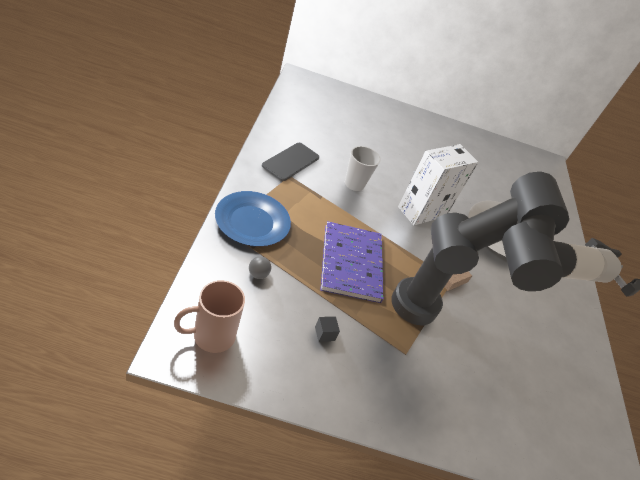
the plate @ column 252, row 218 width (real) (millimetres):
153
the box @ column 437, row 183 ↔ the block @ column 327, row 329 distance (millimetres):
420
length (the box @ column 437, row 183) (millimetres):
203
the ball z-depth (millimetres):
988
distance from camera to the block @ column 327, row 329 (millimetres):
940
